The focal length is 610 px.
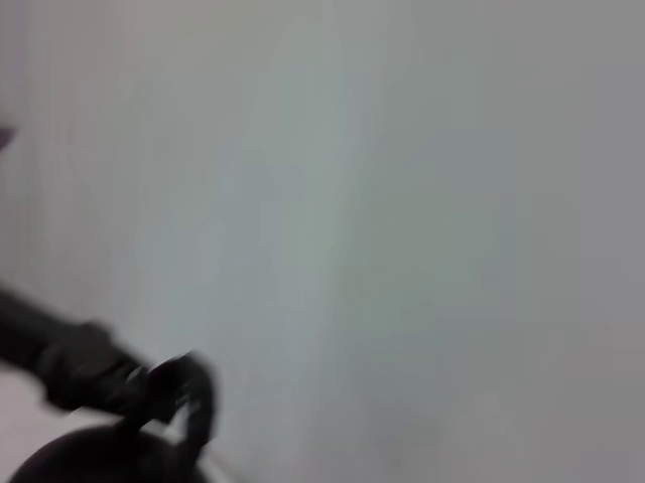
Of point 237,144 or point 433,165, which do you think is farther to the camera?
point 237,144

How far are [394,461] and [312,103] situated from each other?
280mm

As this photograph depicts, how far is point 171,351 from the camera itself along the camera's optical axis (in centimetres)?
69.3

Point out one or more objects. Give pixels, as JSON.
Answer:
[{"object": "teapot", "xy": [101, 457]}]

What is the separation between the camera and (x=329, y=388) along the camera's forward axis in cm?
49.7

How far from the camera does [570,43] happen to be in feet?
1.109

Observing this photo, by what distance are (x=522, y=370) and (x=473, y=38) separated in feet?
0.675

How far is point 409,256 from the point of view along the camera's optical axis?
427mm

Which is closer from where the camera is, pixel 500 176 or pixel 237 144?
pixel 500 176

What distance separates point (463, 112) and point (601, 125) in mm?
85

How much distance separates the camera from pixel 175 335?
26.96 inches

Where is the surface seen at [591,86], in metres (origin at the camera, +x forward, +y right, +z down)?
(0.333, 0.141, -0.085)

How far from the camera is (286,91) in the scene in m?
0.503

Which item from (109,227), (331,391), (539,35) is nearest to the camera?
(539,35)

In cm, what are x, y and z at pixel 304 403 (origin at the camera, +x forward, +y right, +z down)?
(52.2, -2.1, 13.7)

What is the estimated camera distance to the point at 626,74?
320mm

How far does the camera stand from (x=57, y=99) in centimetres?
85.5

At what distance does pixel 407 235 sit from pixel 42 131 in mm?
694
